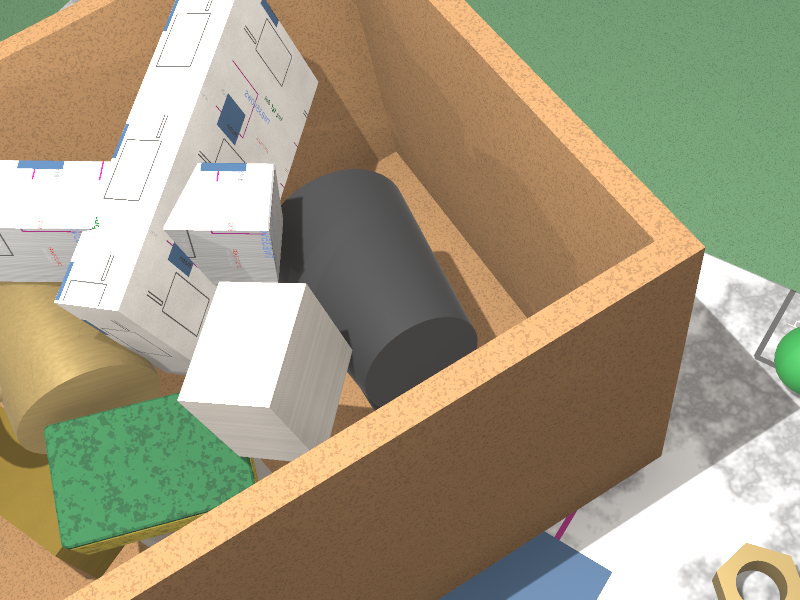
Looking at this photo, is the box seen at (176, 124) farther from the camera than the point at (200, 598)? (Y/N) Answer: Y
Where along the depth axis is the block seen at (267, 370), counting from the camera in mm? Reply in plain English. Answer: The photo places the block seen at (267, 370) at a depth of 367 millimetres.
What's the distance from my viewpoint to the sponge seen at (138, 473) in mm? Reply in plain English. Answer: From the viewpoint of this photo, the sponge seen at (138, 473) is 429 millimetres away.
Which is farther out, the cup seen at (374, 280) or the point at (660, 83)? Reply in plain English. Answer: Between the cup seen at (374, 280) and the point at (660, 83), the more distant from the lens is the point at (660, 83).
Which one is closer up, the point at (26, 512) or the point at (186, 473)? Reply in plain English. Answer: Checking the point at (26, 512) against the point at (186, 473), the one with less depth is the point at (186, 473).
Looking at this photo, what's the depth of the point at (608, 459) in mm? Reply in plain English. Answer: From the lens, the point at (608, 459) is about 480 millimetres away.
